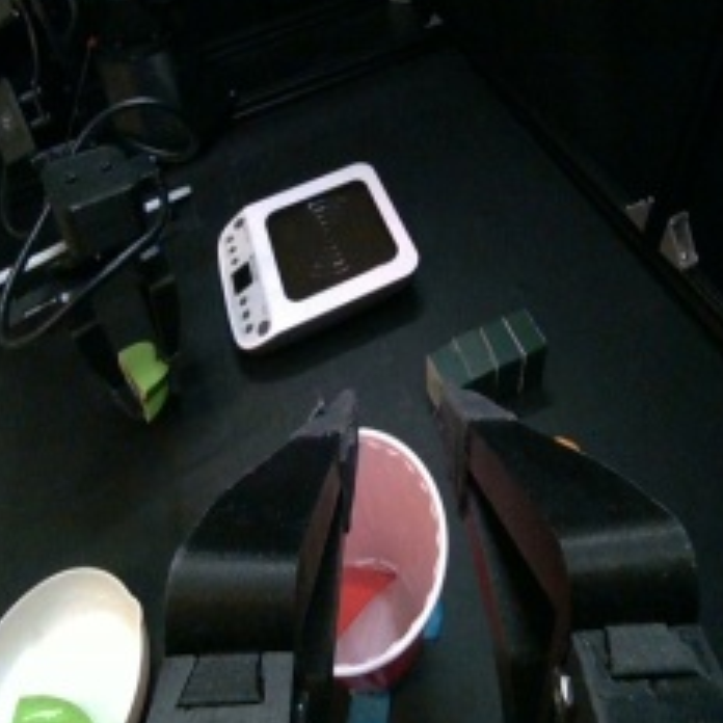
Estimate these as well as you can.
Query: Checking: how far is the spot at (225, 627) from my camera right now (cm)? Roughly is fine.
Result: 6
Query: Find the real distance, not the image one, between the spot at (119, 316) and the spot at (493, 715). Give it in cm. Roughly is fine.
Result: 44
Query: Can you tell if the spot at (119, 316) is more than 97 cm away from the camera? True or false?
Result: False
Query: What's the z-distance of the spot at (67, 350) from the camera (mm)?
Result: 500
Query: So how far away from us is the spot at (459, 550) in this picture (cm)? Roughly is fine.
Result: 36
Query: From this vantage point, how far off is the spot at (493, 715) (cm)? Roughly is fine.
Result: 30
